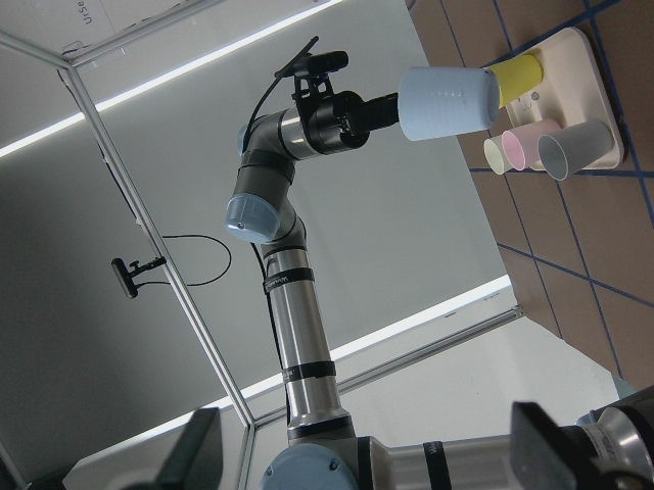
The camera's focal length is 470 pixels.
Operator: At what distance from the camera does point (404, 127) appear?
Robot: Roughly 55.1 centimetres from the viewpoint.
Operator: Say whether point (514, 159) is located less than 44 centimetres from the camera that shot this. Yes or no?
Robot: No
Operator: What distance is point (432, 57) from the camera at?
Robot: The depth is 128.3 centimetres.
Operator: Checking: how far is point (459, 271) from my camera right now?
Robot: It's about 252.1 centimetres away.
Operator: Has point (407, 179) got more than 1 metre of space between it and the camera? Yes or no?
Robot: Yes
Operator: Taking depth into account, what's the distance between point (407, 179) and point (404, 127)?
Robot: Close to 188.8 centimetres.
